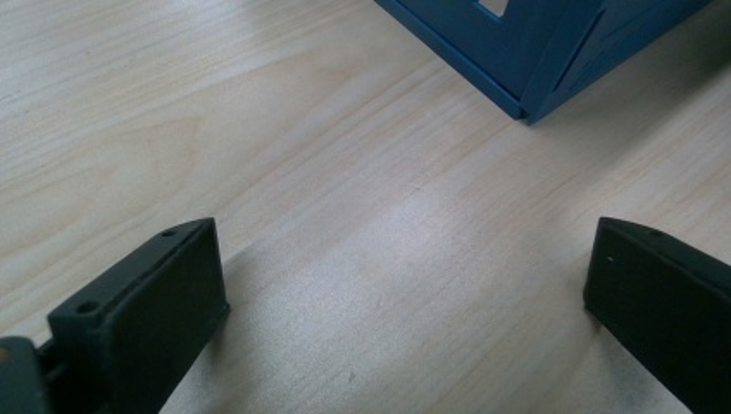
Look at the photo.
Find the distance between the spot at pixel (602,319) and the camera. I need it in mm. Leave out the unit. 89
How far away does the spot at pixel (485,397) sit from the point where this was shot? I need it in mm. Leave out the unit. 89
Please tell me the depth of the rack at (537,52) as seen from the camera. I need it in mm. Leave out the unit. 104
Let me know the depth of the spot at pixel (166,319). I need it in mm. Leave out the unit. 63
Camera-to-spot at pixel (254,188) range? I need it in mm. Leave out the unit. 114
Along the viewing direction, how far away is the spot at pixel (574,299)? I need it in mm. Leave out the unit. 99
does the spot at pixel (228,211) sit further than 70 millimetres away from the lens yes
